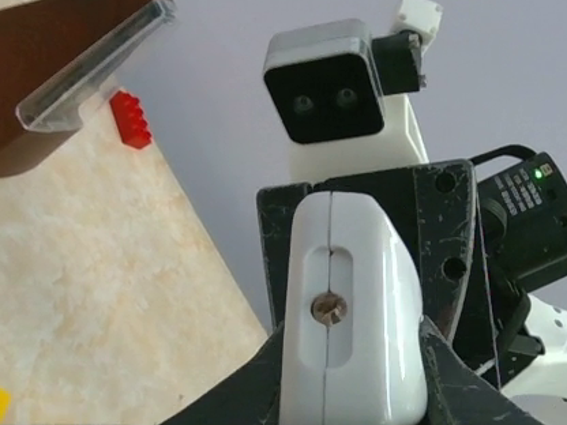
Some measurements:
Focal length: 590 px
please estimate depth for the spot at (57, 289)
about 51.8 centimeters

In terms of depth, which comes first from the camera: the spot at (237, 382) or the spot at (113, 243)?
the spot at (237, 382)

What's nearer the camera in this picture, the spot at (143, 205) or the spot at (123, 369)?
the spot at (123, 369)

What's farther from the viewpoint: the spot at (378, 170) or the spot at (342, 424)?
the spot at (378, 170)

distance from the spot at (113, 243) to the spot at (342, 424)?
about 56.7 centimeters

Straight-line distance, the spot at (123, 369) to the spot at (378, 170)?
about 37.2 centimeters

For the log: distance between the spot at (143, 205) and the spot at (237, 382)?
about 62.2 centimeters

